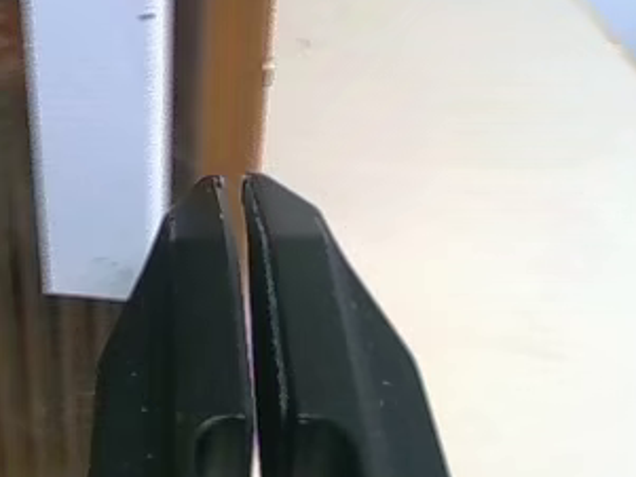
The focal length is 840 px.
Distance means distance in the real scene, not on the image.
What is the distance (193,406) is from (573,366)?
0.282m

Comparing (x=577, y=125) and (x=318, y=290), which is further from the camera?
(x=577, y=125)

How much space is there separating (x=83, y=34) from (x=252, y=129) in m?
0.038

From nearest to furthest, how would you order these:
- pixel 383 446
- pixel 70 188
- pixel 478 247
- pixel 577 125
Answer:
pixel 383 446 → pixel 70 188 → pixel 478 247 → pixel 577 125

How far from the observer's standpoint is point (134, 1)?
108mm

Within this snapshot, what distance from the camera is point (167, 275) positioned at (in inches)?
3.29

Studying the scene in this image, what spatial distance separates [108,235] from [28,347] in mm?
72

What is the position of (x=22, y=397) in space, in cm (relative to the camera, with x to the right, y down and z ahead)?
(-6.6, 3.6, 18.3)

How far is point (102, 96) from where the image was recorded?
11.3cm

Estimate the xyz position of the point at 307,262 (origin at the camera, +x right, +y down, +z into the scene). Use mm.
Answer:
(-1, 2, 84)

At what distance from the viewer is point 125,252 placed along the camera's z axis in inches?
4.60

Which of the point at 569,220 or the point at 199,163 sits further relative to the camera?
the point at 569,220

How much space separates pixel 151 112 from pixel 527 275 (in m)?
0.286

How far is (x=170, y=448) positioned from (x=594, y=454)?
0.255 m

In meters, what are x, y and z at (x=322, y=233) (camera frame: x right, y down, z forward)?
(0.000, -0.001, 0.089)

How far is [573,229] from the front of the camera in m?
0.412

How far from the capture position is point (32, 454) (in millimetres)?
194

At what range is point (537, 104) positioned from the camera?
1.696 feet

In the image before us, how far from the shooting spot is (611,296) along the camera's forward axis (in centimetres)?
37.0

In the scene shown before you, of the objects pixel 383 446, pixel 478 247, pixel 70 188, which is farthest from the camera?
pixel 478 247

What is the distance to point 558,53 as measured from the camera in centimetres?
58.5

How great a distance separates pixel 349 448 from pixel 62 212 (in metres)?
0.063

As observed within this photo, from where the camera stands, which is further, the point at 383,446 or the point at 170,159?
the point at 170,159
